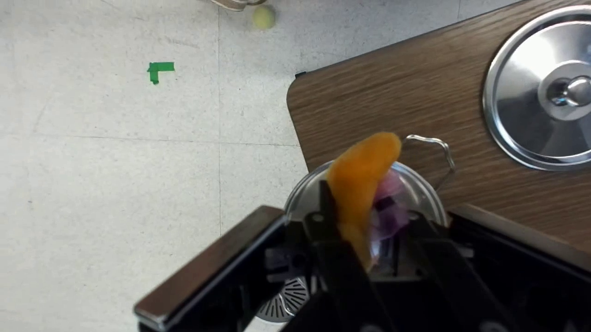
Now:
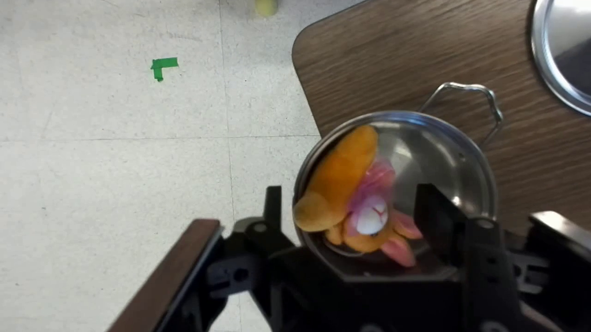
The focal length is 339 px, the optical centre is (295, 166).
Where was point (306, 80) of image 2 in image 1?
[297, 120]
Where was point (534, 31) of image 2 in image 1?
[485, 94]
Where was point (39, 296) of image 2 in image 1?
[19, 289]
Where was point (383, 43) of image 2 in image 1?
[364, 94]
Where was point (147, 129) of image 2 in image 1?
[140, 130]
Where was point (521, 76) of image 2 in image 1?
[475, 130]
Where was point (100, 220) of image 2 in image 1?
[87, 217]
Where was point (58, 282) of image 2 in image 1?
[40, 276]
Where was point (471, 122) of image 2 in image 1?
[432, 164]
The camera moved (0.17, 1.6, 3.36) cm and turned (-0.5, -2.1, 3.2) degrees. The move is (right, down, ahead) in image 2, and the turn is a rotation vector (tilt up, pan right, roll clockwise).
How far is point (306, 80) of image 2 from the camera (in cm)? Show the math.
In image 1: (297, 120)
Lens distortion: small
With the camera's turn undone = (297, 120) rotated by (0.5, 2.1, -3.2) degrees = (307, 117)
Shift in y = 117 − 80 = 37 px
Pixels from centre = 117 − 166 = -49 px
Depth = (focal length × move down − pixels from centre × move ahead) / shift = (339 × 1.6 − (-49) × 3.36) / 37 = (542.4 − (-164.64)) / 37 = 707.04 / 37 = 19.1 cm
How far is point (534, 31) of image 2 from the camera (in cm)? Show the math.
In image 1: (485, 94)
Lens distortion: small
With the camera's turn undone = (485, 94) rotated by (0.5, 2.1, -3.2) degrees = (498, 78)
Shift in y = 78 − 31 = 47 px
Pixels from centre = 78 − 166 = -88 px
Depth = (focal length × move down − pixels from centre × move ahead) / shift = (339 × 1.6 − (-88) × 3.36) / 47 = (542.4 − (-295.68)) / 47 = 838.08 / 47 = 17.8 cm
